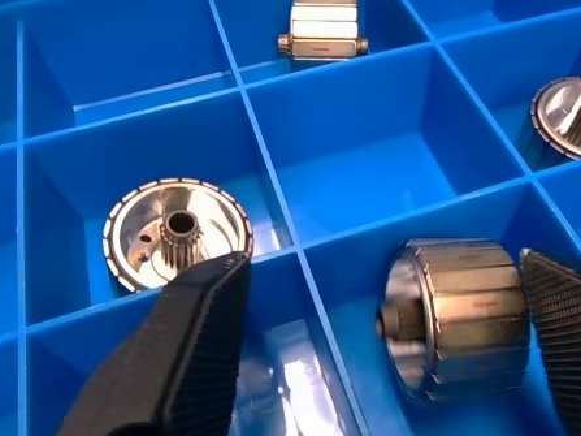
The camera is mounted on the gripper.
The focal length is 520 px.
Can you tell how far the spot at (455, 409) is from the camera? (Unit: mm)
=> 120 mm
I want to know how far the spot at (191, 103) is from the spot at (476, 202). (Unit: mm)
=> 76 mm
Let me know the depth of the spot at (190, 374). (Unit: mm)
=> 69 mm
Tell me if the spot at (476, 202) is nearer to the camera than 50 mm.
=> no
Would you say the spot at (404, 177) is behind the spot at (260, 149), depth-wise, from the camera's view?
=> yes
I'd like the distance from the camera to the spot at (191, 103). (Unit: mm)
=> 134 mm
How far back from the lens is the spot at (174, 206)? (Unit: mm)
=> 132 mm
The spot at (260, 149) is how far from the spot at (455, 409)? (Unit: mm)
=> 80 mm
